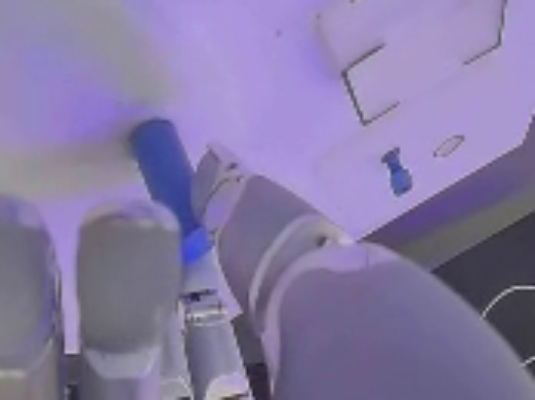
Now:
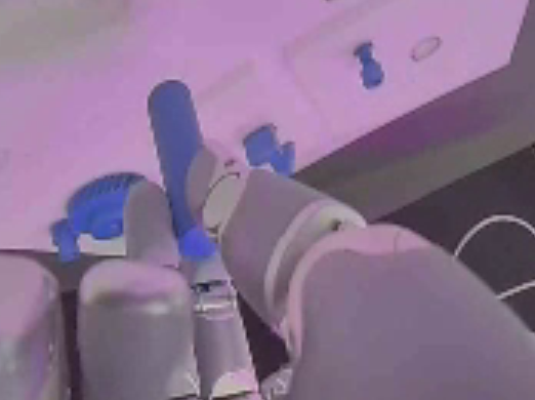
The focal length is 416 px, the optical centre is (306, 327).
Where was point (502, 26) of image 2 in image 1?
[519, 113]
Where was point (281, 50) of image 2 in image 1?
[313, 165]
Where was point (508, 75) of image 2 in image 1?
[522, 153]
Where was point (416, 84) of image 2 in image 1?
[438, 178]
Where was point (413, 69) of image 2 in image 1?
[437, 166]
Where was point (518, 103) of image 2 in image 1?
[530, 174]
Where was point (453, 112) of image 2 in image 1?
[470, 193]
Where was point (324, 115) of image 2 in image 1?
[350, 215]
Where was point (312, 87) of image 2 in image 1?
[340, 194]
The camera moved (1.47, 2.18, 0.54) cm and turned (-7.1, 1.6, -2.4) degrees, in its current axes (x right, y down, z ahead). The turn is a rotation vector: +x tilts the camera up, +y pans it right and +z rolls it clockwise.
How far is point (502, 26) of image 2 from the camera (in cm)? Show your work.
Same point in image 1: (519, 113)
Lens distortion: too large to triangulate
Depth by eye ≈ 25.4 cm
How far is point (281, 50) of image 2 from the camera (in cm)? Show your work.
Same point in image 1: (313, 165)
Lens distortion: too large to triangulate
Depth by eye ≈ 20.5 cm
